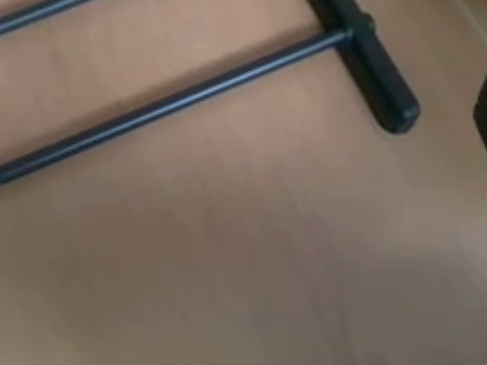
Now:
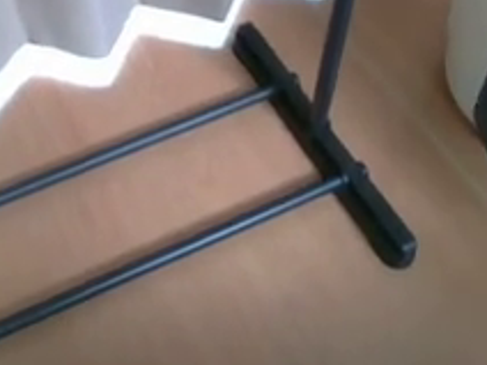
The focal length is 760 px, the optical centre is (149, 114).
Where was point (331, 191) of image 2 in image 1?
[333, 46]
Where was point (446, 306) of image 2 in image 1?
[445, 178]
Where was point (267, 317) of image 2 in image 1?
[254, 184]
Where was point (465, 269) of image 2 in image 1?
[469, 138]
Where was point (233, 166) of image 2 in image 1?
[225, 11]
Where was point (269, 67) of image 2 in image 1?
out of view
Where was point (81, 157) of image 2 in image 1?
out of view
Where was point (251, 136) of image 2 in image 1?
out of view
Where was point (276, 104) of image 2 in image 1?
out of view
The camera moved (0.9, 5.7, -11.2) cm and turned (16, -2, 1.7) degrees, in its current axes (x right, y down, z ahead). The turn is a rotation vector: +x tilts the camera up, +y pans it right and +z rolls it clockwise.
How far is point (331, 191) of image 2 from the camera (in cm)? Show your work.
In image 1: (333, 46)
Lens distortion: small
With the camera's turn undone = (333, 46) rotated by (-16, 2, -1.7) degrees = (365, 254)
Parallax in y = 254 − 191 = 63 px
Pixels from centre = 254 − 114 = 140 px
Depth = (focal length × move down − pixels from centre × move ahead) / parallax = (760 × 5.7 − 140 × (-11.2)) / 63 = (4332 − (-1568)) / 63 = 5900 / 63 = 93.7 cm
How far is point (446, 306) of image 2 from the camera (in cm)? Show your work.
In image 1: (445, 178)
Lens distortion: small
With the camera's turn undone = (445, 178) rotated by (-16, 2, -1.7) degrees = (502, 395)
Parallax in y = 395 − 306 = 89 px
Pixels from centre = 395 − 114 = 281 px
Depth = (focal length × move down − pixels from centre × move ahead) / parallax = (760 × 5.7 − 281 × (-11.2)) / 89 = (4332 − (-3147.2)) / 89 = 7479.2 / 89 = 84.0 cm
